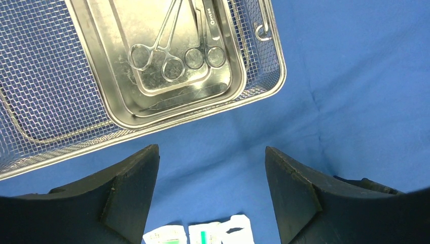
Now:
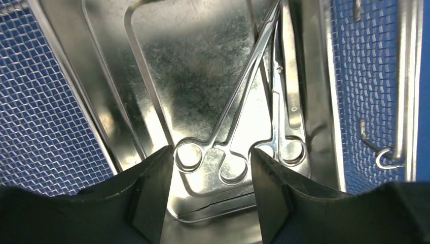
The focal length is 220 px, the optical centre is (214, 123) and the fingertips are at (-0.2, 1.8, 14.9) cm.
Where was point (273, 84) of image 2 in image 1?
[195, 3]
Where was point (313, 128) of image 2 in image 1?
[227, 37]
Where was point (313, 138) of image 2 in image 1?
[228, 43]
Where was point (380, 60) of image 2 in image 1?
out of view
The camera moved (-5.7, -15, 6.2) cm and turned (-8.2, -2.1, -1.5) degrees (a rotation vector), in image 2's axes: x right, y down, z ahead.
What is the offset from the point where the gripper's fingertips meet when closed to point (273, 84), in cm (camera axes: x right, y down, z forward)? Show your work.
Match in image 1: (195, 3)
Lens distortion: small
With the camera's turn undone = (195, 3) rotated by (8.2, 2.1, 1.5) degrees = (206, -42)
Parallax in y = -42 - 84 = -126 px
Pixels from centre = -42 - 123 = -165 px
Depth = (focal length * move down - pixels from centre * move ahead) / parallax = (220 * (-15) - (-165) * 6.2) / (-126) = (-3300 - (-1023)) / (-126) = -2277 / (-126) = 18.1 cm
Right of the camera = (x - centre x) * depth / focal length = (273 - 214) * 18.1 / 220 = 4.9 cm
Down from the camera = (y - centre y) * depth / focal length = (84 - 123) * 18.1 / 220 = -3.2 cm
Offset = (right, down, depth) - fingertips = (4.9, -3.2, 18.1) - (-0.2, 1.8, 14.9) = (5.1, -5.0, 3.2) cm
Would the fingertips close on that exact spot? no
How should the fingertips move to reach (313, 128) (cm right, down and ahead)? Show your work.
Match in image 1: (227, 37)
Lens distortion: small
With the camera's turn undone = (227, 37) rotated by (8.2, 2.1, 1.5) degrees = (239, -2)
Parallax in y = -2 - 128 = -130 px
Pixels from centre = -2 - 123 = -125 px
Depth = (focal length * move down - pixels from centre * move ahead) / parallax = (220 * (-15) - (-125) * 6.2) / (-130) = (-3300 - (-775)) / (-130) = -2525 / (-130) = 19.4 cm
Right of the camera = (x - centre x) * depth / focal length = (313 - 214) * 19.4 / 220 = 8.7 cm
Down from the camera = (y - centre y) * depth / focal length = (128 - 123) * 19.4 / 220 = 0.4 cm
Offset = (right, down, depth) - fingertips = (8.7, 0.4, 19.4) - (-0.2, 1.8, 14.9) = (8.9, -1.4, 4.5) cm
Would the fingertips close on that exact spot? no
